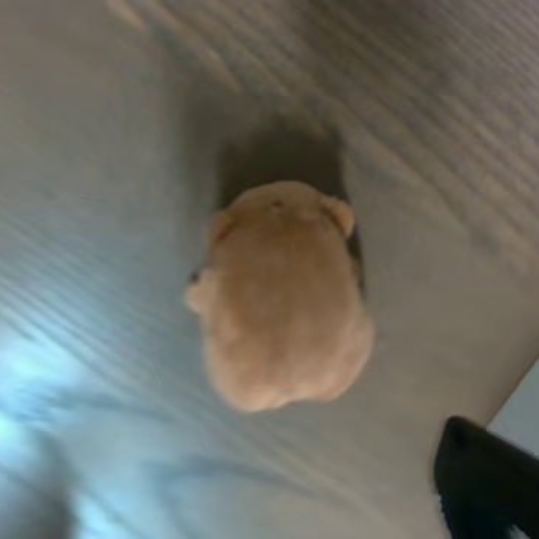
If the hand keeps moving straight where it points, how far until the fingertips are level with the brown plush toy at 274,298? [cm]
Estimated 10.4 cm.

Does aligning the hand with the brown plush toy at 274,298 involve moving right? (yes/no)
yes

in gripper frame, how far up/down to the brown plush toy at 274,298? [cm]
It's 2.7 cm down in the gripper's frame.

